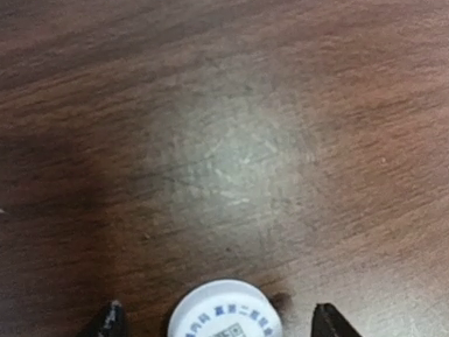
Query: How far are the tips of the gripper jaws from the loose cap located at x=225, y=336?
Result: roughly 0.4 cm
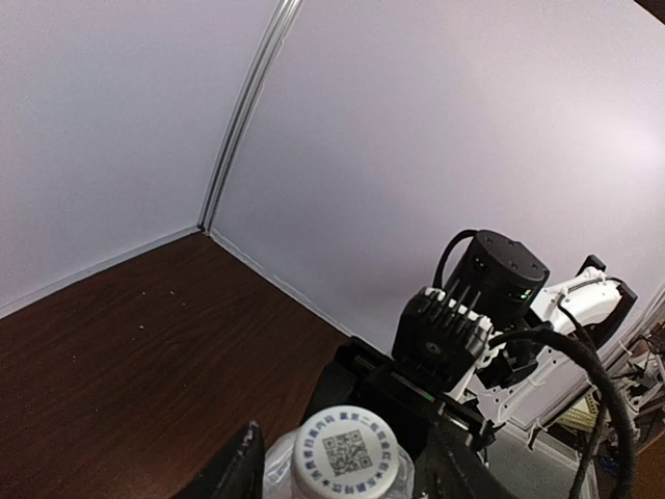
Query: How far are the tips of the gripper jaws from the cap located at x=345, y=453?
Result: roughly 1.6 cm
